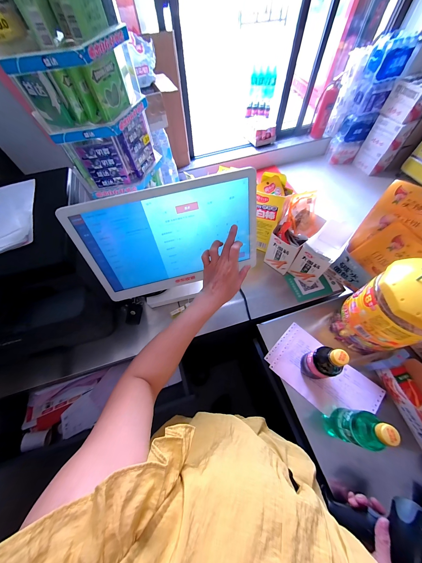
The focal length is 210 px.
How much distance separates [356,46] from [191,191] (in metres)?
2.420

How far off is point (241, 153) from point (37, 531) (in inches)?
89.35

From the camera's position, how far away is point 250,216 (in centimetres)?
43.8

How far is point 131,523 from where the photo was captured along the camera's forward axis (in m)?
0.129

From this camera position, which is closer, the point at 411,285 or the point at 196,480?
the point at 196,480

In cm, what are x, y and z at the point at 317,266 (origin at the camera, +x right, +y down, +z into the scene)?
(27.9, -3.8, 53.8)

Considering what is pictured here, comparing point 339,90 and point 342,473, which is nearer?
point 342,473

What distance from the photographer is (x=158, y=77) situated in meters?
1.155

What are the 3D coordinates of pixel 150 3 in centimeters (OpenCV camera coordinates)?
(-34.9, -161.1, 119.0)

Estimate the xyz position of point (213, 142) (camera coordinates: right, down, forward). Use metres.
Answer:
(0.028, -1.568, 2.316)

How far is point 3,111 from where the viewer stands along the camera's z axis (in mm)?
687

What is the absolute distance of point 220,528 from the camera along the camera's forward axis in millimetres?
162

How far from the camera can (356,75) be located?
1629 millimetres

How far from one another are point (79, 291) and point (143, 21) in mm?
1783

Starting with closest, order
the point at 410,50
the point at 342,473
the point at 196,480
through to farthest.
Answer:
1. the point at 196,480
2. the point at 342,473
3. the point at 410,50

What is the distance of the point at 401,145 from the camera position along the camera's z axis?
1.788 m

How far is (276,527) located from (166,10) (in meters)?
1.988

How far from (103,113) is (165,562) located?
1.725 ft

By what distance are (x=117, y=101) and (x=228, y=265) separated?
0.338 meters

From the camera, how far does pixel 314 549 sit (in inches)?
7.08

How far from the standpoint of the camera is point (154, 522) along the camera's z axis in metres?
0.147

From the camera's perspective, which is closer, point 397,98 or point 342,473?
point 342,473

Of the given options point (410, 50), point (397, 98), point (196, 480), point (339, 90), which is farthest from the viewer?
point (339, 90)
